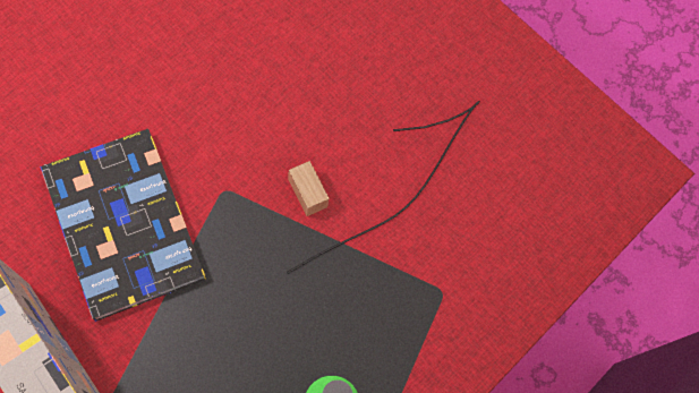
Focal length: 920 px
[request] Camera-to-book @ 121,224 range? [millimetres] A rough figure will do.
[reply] 1153 millimetres
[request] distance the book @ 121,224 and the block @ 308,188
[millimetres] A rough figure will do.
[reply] 238 millimetres
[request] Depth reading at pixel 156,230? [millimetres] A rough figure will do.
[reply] 1154 millimetres
